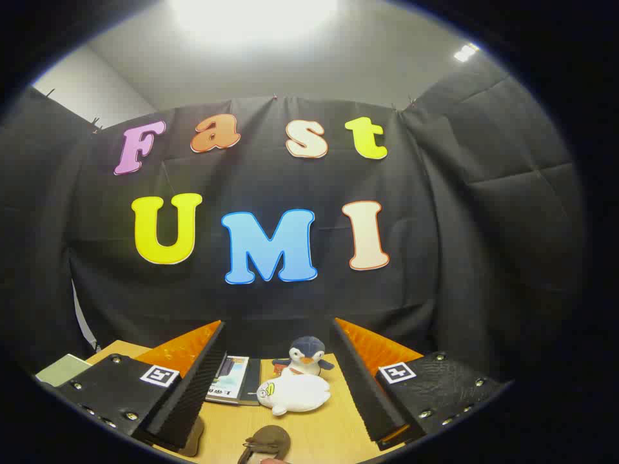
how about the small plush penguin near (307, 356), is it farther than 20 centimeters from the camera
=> yes
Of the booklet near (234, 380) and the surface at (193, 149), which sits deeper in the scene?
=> the surface at (193, 149)
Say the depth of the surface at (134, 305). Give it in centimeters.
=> about 63.1 centimeters
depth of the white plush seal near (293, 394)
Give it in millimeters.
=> about 357 millimeters
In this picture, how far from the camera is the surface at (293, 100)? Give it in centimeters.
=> about 91.3 centimeters
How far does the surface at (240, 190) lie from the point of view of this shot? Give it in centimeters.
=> about 78.9 centimeters
